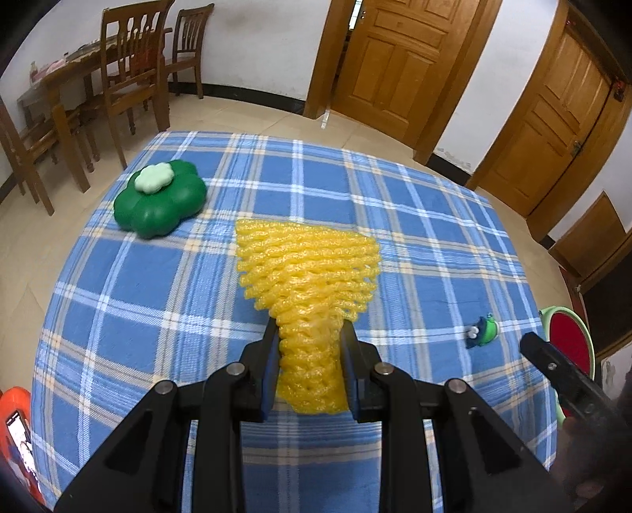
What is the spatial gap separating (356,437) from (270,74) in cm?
199.6

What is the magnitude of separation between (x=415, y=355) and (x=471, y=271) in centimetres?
13.2

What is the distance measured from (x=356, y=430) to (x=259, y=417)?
10.4cm

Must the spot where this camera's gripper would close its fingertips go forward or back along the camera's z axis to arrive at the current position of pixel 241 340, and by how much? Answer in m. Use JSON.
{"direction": "forward", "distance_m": 0.022}

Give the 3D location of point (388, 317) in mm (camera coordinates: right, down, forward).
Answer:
(59, 45, 183)

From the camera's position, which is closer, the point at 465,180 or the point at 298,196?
the point at 298,196

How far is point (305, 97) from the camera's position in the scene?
1.49 metres

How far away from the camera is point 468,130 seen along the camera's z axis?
1205mm

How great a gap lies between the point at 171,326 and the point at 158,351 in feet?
0.07

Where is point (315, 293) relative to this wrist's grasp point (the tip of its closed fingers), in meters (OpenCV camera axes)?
(0.001, -0.021, -0.029)

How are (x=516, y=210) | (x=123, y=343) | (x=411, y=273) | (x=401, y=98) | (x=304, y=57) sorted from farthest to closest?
(x=516, y=210)
(x=401, y=98)
(x=304, y=57)
(x=411, y=273)
(x=123, y=343)

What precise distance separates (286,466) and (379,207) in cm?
25.4

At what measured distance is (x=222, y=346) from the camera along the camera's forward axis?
147mm

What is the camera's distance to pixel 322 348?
0.312ft

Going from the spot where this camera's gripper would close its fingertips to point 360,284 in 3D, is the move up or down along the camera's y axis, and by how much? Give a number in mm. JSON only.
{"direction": "up", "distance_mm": 23}

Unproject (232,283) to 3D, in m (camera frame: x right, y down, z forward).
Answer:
(-0.060, 0.017, 0.174)

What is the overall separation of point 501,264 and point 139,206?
1.361 feet

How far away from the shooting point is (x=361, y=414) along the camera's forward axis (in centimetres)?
6.4

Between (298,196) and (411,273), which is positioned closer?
(411,273)

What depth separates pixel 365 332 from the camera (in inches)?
6.80

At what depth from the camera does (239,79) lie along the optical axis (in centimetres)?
147.0

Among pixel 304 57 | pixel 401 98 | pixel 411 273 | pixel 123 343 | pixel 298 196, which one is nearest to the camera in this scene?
pixel 123 343

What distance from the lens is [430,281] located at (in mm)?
213

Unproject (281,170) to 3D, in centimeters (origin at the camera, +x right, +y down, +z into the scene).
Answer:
(-3.6, -10.3, 26.2)

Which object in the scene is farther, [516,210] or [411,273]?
[516,210]

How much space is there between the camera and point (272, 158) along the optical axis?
10.77 inches

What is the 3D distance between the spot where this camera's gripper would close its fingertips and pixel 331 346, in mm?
33
